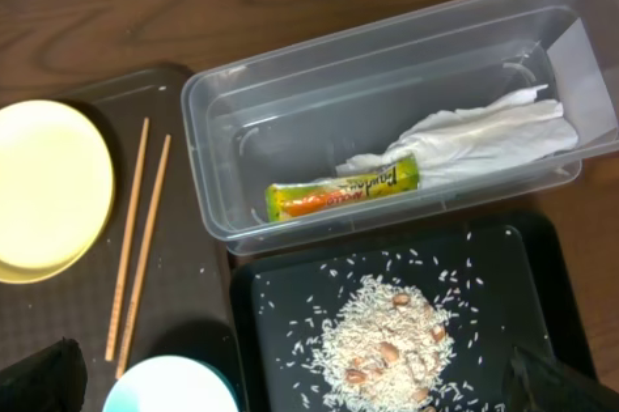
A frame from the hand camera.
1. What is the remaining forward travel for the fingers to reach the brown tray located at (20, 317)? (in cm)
27.2 cm
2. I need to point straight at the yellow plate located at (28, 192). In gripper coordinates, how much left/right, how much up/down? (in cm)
27.3 cm left, 8.1 cm down
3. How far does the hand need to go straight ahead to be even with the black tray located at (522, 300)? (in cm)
23.2 cm
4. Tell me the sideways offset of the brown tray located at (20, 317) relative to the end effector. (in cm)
27.0 cm left
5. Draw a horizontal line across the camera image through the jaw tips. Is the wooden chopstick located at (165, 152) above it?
yes
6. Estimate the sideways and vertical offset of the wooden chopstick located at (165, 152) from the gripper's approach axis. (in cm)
12.4 cm left, 3.9 cm down
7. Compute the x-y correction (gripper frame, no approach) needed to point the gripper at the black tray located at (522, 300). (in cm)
19.9 cm right, 13.8 cm down
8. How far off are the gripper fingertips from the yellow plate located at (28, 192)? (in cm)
44.3 cm
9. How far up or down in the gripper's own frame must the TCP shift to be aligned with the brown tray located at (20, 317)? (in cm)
18.9 cm down
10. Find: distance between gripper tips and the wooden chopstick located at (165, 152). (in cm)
36.5 cm
